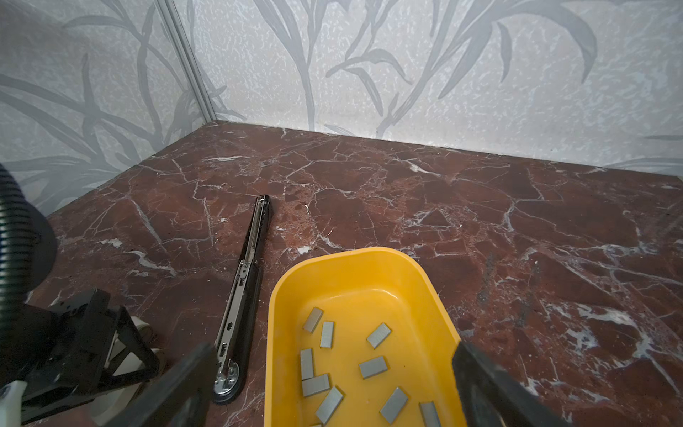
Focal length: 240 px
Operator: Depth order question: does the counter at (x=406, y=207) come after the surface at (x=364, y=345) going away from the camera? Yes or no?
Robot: Yes
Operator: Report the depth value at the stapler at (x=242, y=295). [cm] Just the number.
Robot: 29.3
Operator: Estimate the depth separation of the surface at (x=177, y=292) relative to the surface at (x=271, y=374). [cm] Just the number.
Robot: 14.2
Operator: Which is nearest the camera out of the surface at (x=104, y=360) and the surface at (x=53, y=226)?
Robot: surface at (x=104, y=360)
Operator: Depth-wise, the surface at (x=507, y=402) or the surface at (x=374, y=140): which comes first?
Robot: surface at (x=507, y=402)
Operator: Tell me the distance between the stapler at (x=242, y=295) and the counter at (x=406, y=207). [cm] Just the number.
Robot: 29.4
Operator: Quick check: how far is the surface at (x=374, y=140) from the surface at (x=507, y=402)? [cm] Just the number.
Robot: 58.8
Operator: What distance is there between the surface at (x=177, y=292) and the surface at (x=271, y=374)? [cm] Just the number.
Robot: 22.1
